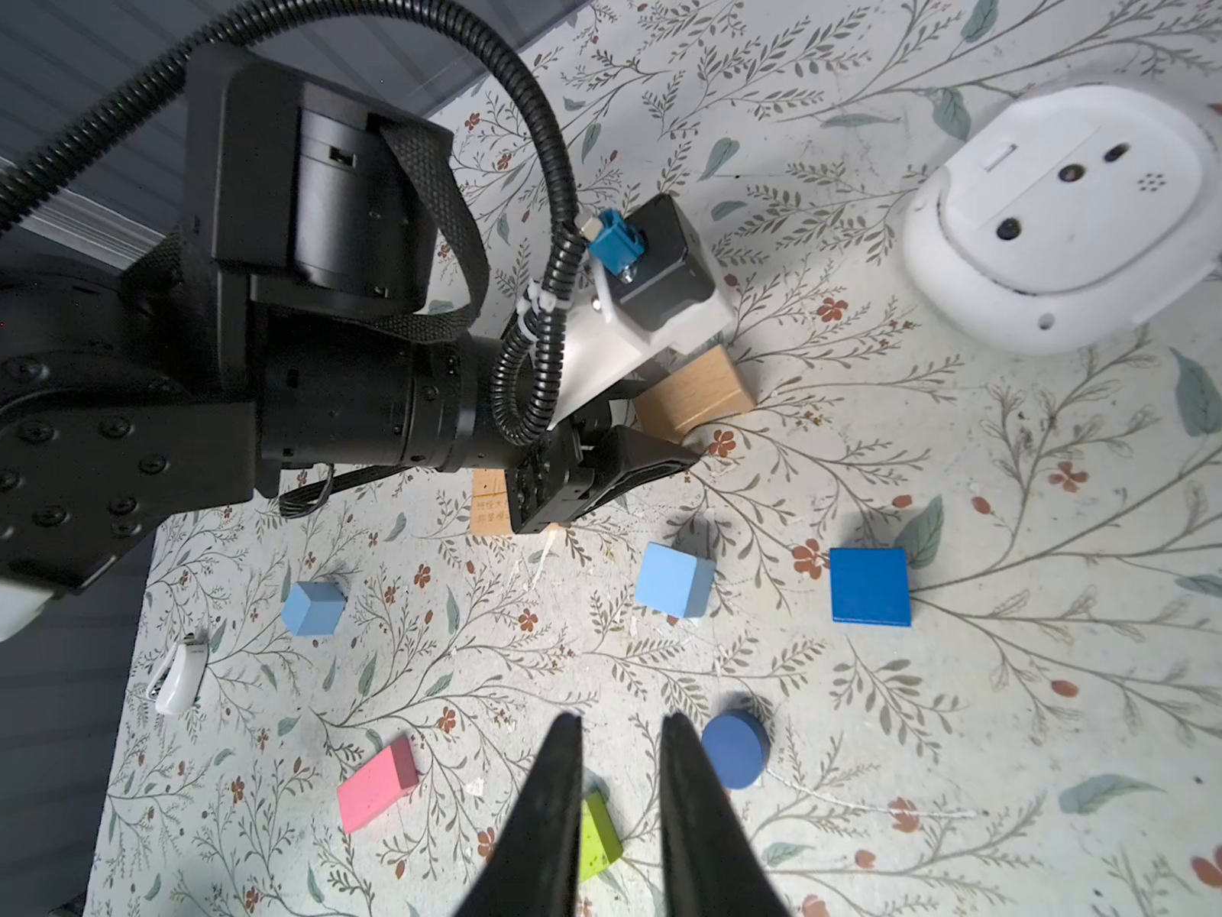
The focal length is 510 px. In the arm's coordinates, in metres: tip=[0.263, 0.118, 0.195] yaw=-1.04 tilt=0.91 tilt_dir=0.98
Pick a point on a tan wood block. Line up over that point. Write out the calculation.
Tan wood block: at (706, 393)
Where the gripper would land: (803, 669)
Offset right in the image ≈ -0.029 m
Offset up in the image ≈ 0.130 m
Image right, in the arm's axes = (cos(yaw), sin(yaw)) = (cos(-1.04), sin(-1.04)) = (0.506, -0.862)
Image up, in the arm's axes = (-sin(yaw), cos(yaw)) = (0.862, 0.506)
Move = offset right × image right + offset up × image up = -0.029 × (0.506, -0.862) + 0.130 × (0.862, 0.506) = (0.097, 0.091) m
Target = tip + move = (0.263, 0.118) + (0.097, 0.091) = (0.360, 0.209) m
Length of the move = √(0.097² + 0.091²) = 0.133 m
Lined up to begin with (within 0.02 m)? 0.133 ≥ 0.02, so no
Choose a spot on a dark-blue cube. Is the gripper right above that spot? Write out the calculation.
Dark-blue cube: at (869, 571)
Where the gripper would land: (803, 669)
Offset right in the image ≈ 0.037 m
Offset up in the image ≈ 0.040 m
Image right, in the arm's axes = (cos(yaw), sin(yaw)) = (cos(-1.04), sin(-1.04)) = (0.506, -0.862)
Image up, in the arm's axes = (-sin(yaw), cos(yaw)) = (0.862, 0.506)
Move = offset right × image right + offset up × image up = 0.037 × (0.506, -0.862) + 0.040 × (0.862, 0.506) = (0.053, -0.012) m
Target = tip + move = (0.263, 0.118) + (0.053, -0.012) = (0.316, 0.106) m
Length of the move = √(0.053² + (-0.012)²) = 0.054 m
Lined up (within 0.02 m)? 0.054 ≥ 0.02, so no
